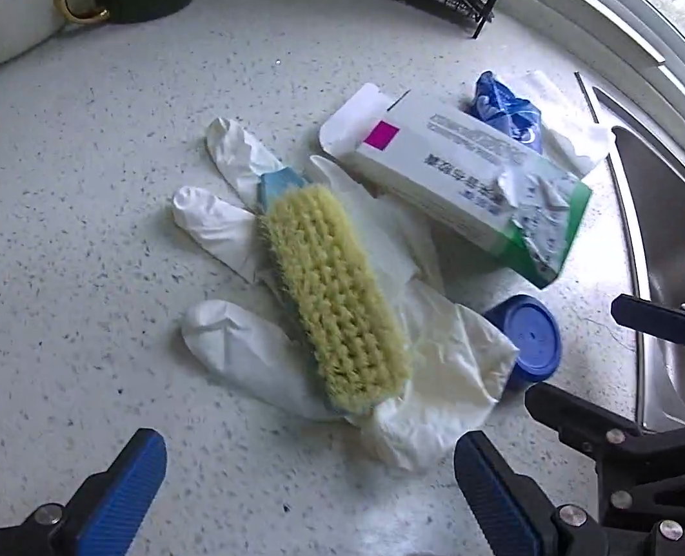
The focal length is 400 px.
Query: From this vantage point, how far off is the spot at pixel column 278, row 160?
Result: Roughly 193 mm.
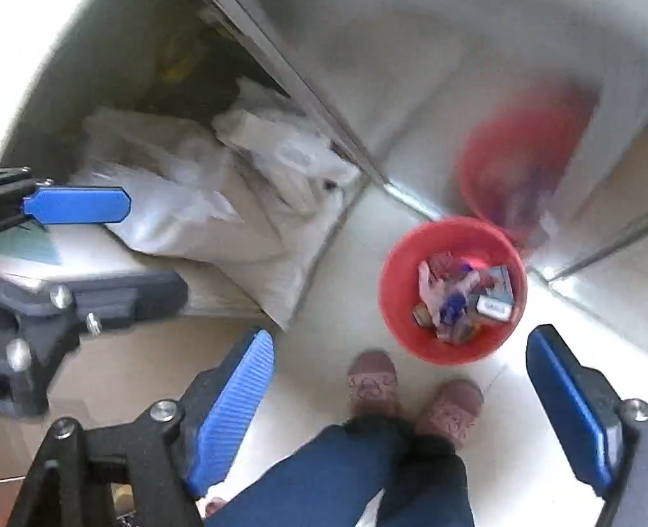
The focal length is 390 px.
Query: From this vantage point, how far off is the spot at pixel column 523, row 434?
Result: Roughly 676 mm.
